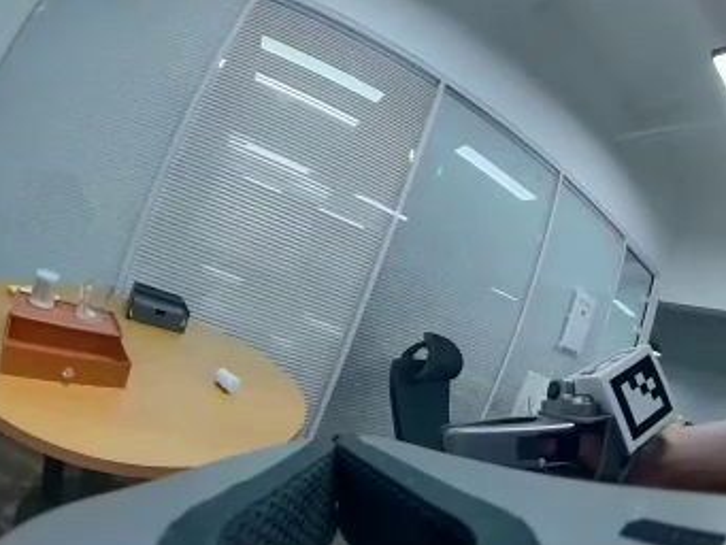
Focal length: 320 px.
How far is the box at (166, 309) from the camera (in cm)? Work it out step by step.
Actual size ≈ 20.1 cm
Opposite edges: (130, 299), (188, 316)
Size in pixels = sqrt((188 - 130)^2 + (316 - 299)^2) = 60 px
Depth = focal length * actual size / size in pixels = 320 * 20.1 / 60 = 107.2 cm
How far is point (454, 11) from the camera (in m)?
1.630
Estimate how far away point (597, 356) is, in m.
2.161
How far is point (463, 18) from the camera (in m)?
1.647
